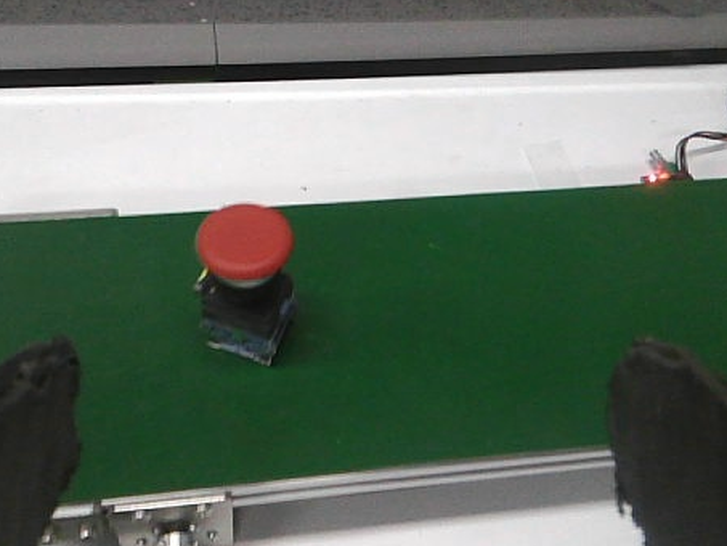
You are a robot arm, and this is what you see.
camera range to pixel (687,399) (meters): 0.097
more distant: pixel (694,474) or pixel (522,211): pixel (522,211)
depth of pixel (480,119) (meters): 0.575
